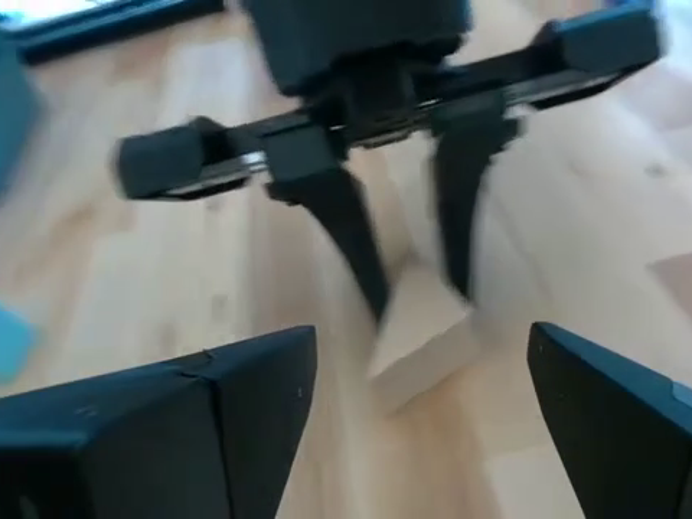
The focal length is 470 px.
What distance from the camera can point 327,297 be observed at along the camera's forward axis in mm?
210

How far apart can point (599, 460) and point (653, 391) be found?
16 mm

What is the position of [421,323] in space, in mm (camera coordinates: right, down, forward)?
(28, 23, 168)

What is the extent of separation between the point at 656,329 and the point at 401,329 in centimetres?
9.4

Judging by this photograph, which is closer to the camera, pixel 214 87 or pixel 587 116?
pixel 587 116

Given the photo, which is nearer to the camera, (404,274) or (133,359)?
(404,274)

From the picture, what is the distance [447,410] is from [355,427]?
34 millimetres

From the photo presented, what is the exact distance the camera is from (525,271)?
193 millimetres

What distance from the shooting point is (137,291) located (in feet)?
0.797

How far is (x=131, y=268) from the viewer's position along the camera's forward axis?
25.6cm

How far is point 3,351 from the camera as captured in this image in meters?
0.223

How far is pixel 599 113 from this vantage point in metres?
0.250

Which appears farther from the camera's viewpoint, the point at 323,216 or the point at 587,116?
the point at 587,116

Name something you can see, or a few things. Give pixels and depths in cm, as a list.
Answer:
- wedge [415, 353]: 16.3 cm

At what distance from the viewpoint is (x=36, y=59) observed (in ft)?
1.665

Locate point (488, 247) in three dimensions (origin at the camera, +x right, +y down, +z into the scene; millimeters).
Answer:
(64, -6, 207)

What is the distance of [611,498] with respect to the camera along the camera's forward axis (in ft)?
0.234

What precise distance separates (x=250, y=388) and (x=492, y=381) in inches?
4.69
